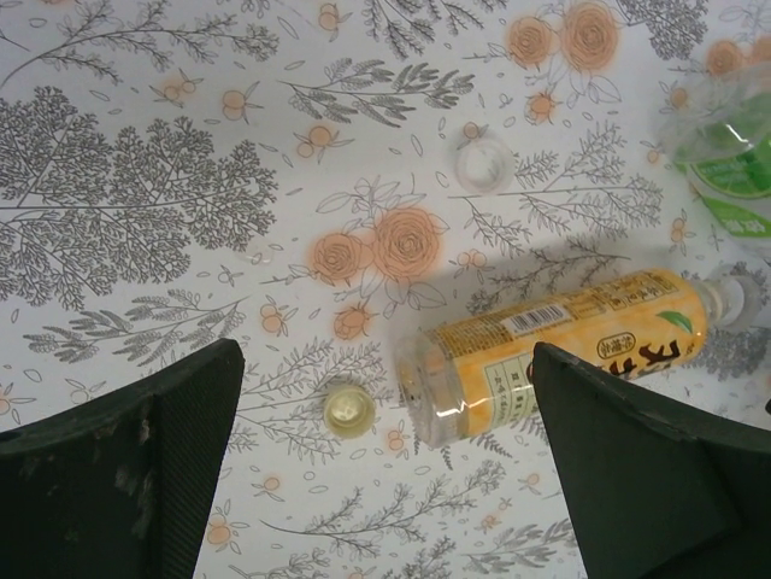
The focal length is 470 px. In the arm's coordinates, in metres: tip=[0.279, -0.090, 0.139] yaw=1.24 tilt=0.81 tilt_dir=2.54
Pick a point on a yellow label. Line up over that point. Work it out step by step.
Yellow label: pixel (639, 325)
Going straight down, the gripper lands at: (328, 301)
Error right in the image ~ 0.161 m
Error up in the image ~ -0.011 m
Image right, in the arm's axes = (cos(yaw), sin(yaw)) = (cos(1.24), sin(1.24)) = (0.325, 0.946)
Image up, in the arm's axes = (-sin(yaw), cos(yaw)) = (-0.946, 0.325)
Move = error right * image right + error up * image up = 0.161 * (0.325, 0.946) + (-0.011) * (-0.946, 0.325) = (0.063, 0.149) m
New position = tip + move = (0.279, -0.090) + (0.063, 0.149) = (0.342, 0.059) m
Distance to move = sqrt(0.063**2 + 0.149**2) = 0.162 m
Lined up already (within 0.02 m)? 0.162 >= 0.02, so no
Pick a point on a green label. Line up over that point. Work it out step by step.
Green label: pixel (745, 223)
Going straight down, the gripper lands at: (328, 301)
Error right in the image ~ 0.273 m
Error up in the image ~ 0.046 m
Image right, in the arm's axes = (cos(yaw), sin(yaw)) = (cos(1.24), sin(1.24)) = (0.325, 0.946)
Image up, in the arm's axes = (-sin(yaw), cos(yaw)) = (-0.946, 0.325)
Move = error right * image right + error up * image up = 0.273 * (0.325, 0.946) + 0.046 * (-0.946, 0.325) = (0.045, 0.273) m
New position = tip + move = (0.279, -0.090) + (0.045, 0.273) = (0.324, 0.183) m
Distance to move = sqrt(0.045**2 + 0.273**2) = 0.277 m
Lined up already (within 0.02 m)? 0.277 >= 0.02, so no
